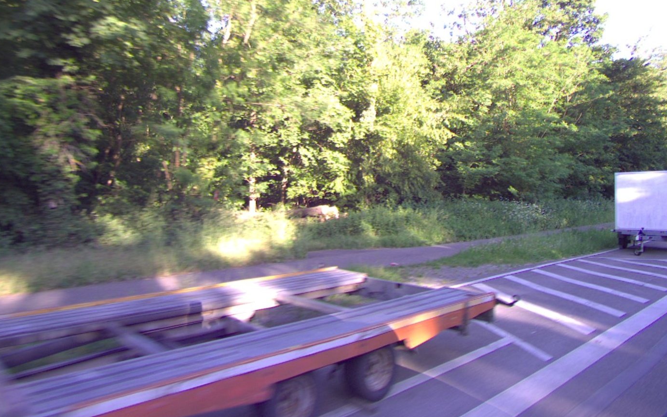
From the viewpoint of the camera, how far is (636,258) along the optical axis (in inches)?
473

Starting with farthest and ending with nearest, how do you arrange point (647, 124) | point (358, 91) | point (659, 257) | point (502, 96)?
point (647, 124)
point (502, 96)
point (358, 91)
point (659, 257)

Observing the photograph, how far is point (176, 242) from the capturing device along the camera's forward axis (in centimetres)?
1025

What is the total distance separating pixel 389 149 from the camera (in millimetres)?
19966

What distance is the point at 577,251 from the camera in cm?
1305

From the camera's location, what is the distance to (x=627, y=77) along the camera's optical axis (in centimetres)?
3816

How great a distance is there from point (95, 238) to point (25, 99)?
3.23 meters

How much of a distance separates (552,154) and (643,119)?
13039 millimetres

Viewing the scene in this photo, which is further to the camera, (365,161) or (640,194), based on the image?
(365,161)

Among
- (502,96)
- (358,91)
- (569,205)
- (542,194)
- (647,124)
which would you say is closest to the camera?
(358,91)

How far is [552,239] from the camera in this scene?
14533 mm

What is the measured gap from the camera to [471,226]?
1731 centimetres

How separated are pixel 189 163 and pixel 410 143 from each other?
11061mm

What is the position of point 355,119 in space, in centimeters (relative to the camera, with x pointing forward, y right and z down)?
(2265, 102, -401)

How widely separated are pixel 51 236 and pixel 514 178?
62.2 ft

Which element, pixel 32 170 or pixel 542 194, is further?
pixel 542 194

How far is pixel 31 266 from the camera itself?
25.2 ft

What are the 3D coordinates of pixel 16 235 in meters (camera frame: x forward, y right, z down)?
(9.79, -6.88, 0.57)

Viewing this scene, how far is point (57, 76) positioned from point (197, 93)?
290 cm

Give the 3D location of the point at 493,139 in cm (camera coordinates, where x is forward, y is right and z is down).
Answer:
(2406, 768, -322)

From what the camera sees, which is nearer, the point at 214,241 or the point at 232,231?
the point at 214,241

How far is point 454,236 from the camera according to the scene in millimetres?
15961

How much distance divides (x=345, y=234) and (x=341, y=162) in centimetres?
583
